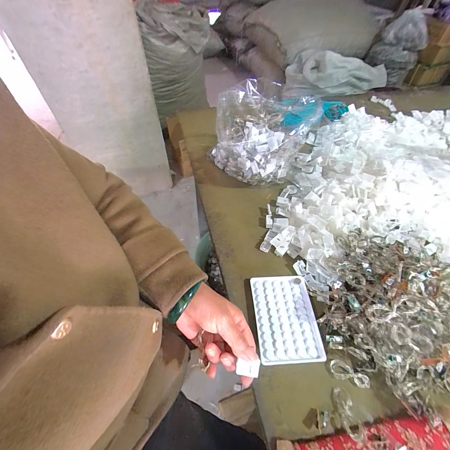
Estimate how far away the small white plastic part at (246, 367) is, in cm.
26.3
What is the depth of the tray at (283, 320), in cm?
35.6
